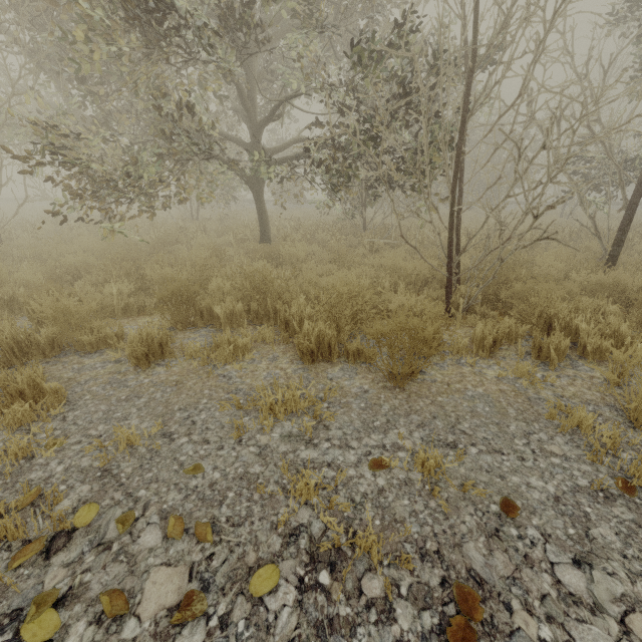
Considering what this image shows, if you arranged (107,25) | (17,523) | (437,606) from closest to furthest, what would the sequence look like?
1. (437,606)
2. (17,523)
3. (107,25)

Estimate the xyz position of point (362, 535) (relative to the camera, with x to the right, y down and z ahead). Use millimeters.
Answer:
(213, 1094, 1640)

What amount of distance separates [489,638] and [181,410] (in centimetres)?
225

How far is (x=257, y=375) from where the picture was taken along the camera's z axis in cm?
303

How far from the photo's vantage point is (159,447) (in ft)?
7.05

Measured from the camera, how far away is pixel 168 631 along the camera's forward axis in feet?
4.09

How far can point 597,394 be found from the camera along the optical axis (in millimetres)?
2781

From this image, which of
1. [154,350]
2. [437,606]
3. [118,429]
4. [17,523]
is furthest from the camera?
[154,350]

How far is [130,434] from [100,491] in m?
0.40

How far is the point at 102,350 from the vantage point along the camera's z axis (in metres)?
3.47

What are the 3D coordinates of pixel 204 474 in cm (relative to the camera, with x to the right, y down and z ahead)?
(-72, 95, 198)

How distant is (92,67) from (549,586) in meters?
9.45

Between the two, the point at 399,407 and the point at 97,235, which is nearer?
the point at 399,407

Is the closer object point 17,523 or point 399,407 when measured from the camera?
point 17,523

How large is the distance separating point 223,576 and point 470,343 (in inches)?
128

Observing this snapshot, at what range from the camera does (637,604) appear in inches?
53.4

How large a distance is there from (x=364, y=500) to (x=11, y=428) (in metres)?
2.50

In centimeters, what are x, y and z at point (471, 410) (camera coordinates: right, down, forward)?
(121, 72, 257)

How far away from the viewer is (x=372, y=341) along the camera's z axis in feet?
12.2

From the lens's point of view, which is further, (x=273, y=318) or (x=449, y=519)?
(x=273, y=318)

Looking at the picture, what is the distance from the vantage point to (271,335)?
11.9 ft

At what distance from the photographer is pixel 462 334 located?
398 centimetres

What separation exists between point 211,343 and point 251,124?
6.31m
